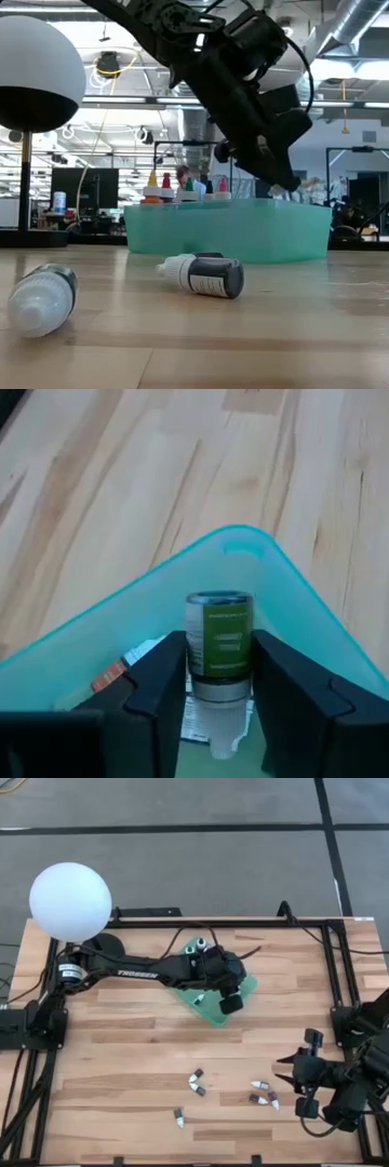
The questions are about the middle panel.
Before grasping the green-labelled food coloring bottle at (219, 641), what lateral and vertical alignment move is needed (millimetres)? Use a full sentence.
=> To aim the arm at the green-labelled food coloring bottle at (219, 641), jog it 2 mm to the left and 11 mm up.
